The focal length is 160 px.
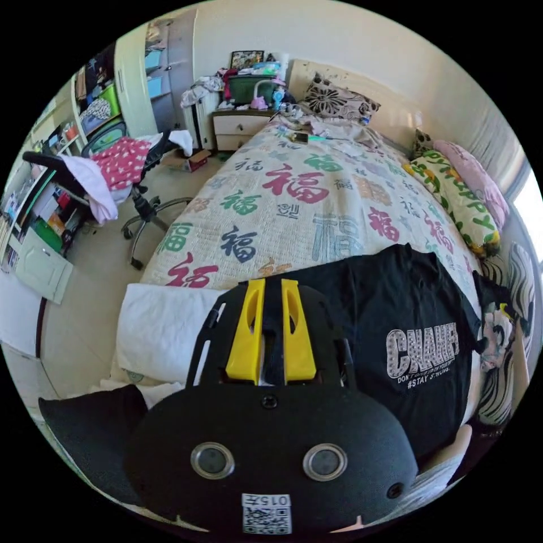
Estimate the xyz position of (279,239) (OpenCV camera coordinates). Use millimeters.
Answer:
(11, -107, 453)

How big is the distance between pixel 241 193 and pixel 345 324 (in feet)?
1.81

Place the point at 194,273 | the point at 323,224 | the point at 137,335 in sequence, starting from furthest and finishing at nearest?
the point at 323,224
the point at 194,273
the point at 137,335

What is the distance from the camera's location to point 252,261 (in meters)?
0.42

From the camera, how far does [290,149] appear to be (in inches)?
29.73

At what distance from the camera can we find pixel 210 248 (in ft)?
1.41

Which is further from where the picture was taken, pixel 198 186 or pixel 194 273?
pixel 198 186

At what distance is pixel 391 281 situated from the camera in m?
0.41

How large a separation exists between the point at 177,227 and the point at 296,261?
15.86 inches

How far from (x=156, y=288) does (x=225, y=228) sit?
262mm

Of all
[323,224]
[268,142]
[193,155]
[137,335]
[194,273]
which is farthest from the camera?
[193,155]

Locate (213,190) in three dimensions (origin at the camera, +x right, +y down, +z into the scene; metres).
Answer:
(-0.246, -0.341, 0.552)

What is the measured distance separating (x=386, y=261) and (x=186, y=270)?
0.60 meters

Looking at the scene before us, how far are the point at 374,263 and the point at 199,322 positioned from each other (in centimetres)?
50.6

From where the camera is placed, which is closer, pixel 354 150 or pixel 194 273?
pixel 194 273

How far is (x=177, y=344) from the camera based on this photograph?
288mm

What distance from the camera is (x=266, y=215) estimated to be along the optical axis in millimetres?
494

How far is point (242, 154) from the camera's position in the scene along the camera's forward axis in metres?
0.70

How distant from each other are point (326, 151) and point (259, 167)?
1.718 feet

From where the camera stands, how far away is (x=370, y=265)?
1.402 feet

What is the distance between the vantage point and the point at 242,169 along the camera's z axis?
62.3 cm

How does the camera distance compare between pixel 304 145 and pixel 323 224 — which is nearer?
pixel 323 224

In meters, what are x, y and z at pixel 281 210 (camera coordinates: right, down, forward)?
(0.021, -0.225, 0.511)
